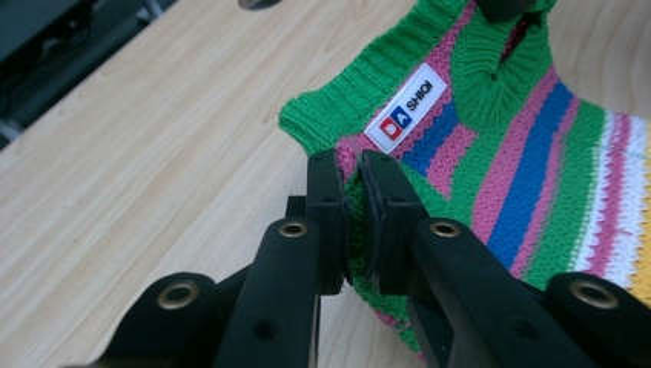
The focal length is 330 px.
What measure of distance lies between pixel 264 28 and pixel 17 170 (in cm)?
21.6

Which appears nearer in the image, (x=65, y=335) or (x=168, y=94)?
(x=65, y=335)

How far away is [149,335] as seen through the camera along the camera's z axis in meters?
0.053

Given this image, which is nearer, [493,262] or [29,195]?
[493,262]

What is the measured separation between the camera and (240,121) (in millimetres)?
229

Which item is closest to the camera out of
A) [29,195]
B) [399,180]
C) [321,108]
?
[399,180]

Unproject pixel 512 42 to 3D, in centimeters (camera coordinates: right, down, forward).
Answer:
(8.8, -6.7, 15.6)

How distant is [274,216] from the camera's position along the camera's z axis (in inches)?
7.31

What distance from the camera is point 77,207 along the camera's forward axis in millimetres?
215

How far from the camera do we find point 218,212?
193mm

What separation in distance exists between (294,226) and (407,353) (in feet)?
0.323

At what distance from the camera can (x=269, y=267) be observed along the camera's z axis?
6.4 cm

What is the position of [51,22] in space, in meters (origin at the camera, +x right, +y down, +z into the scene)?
(-1.179, -0.698, 1.423)

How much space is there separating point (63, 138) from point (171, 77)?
92mm

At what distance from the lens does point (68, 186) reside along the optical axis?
22.6 cm

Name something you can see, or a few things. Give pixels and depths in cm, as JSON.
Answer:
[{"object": "white label", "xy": [404, 108], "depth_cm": 12.8}]

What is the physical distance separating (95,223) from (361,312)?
0.172 meters

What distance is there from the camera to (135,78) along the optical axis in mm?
274
